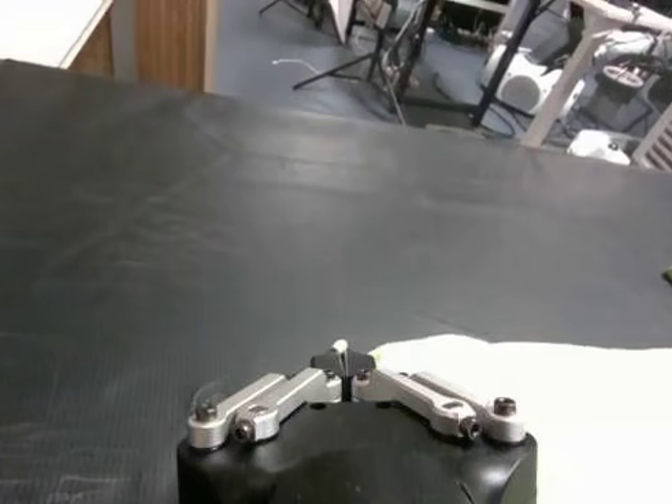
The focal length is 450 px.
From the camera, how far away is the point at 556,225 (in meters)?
0.400

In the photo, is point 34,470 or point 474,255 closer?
point 34,470

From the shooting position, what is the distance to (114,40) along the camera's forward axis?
2.764 ft

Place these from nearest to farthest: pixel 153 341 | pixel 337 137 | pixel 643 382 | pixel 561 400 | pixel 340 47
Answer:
pixel 153 341, pixel 561 400, pixel 643 382, pixel 337 137, pixel 340 47

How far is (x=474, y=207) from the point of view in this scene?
1.266ft

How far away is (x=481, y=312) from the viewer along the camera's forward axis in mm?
300

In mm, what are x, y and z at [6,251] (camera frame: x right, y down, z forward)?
(-180, 0, 238)

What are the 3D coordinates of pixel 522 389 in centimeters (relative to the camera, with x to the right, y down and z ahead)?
(10.7, 7.9, 26.0)

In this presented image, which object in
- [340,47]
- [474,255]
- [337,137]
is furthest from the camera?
[340,47]

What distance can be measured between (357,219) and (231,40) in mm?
2502

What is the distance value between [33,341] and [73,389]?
33 mm

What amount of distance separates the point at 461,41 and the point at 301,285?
3759 millimetres

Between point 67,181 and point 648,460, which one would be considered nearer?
point 648,460

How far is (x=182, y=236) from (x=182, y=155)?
0.281 feet

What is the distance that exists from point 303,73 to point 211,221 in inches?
90.12

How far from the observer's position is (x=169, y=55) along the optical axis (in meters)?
0.849

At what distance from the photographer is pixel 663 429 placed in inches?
10.36

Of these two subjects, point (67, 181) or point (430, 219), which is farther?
point (430, 219)

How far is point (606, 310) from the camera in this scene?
0.336m

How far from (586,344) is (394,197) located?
6.77 inches

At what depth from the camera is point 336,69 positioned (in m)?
2.411

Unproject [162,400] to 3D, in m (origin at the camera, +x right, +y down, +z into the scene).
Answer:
(-0.081, 0.069, 0.205)

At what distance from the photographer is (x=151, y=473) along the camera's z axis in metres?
0.183
